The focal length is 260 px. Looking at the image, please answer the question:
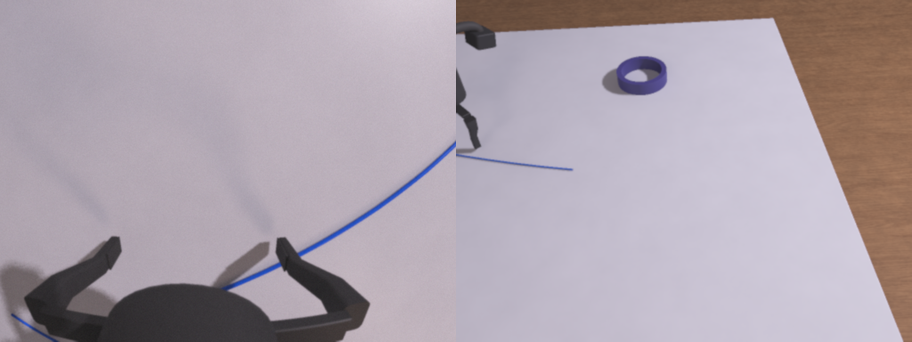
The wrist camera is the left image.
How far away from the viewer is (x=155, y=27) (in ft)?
0.408

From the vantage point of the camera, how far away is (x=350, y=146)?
0.145 meters

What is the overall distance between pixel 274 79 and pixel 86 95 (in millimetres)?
108

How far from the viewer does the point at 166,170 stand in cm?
14.5

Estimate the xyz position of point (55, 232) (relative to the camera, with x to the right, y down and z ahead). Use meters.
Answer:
(-0.122, 0.044, 0.153)

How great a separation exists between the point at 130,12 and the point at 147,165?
0.090 metres

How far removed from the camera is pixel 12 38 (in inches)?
4.63

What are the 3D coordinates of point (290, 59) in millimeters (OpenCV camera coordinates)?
(35, -61, 132)

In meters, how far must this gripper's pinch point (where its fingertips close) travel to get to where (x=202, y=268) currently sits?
0.024

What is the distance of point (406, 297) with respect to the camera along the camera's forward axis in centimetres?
18.2

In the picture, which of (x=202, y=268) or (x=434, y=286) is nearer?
(x=202, y=268)

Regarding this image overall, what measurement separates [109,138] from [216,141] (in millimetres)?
62

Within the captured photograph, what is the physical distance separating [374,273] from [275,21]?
0.623ft

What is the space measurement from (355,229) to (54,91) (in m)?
0.214

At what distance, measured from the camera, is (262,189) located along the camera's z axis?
0.149m

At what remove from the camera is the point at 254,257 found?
16.1 cm

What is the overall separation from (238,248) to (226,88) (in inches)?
3.77

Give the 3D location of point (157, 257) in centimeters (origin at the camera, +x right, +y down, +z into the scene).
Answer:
(-4.6, 5.6, 15.9)

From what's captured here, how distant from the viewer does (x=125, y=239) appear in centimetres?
15.5

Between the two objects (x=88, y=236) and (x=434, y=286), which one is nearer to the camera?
(x=88, y=236)

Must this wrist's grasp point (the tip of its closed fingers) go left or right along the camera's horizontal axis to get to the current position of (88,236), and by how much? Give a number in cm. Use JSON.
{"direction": "left", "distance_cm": 7.6}

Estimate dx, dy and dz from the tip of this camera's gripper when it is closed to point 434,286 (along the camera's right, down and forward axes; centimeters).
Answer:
(22.3, 6.9, 3.6)

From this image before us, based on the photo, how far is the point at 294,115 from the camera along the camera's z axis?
0.457 feet
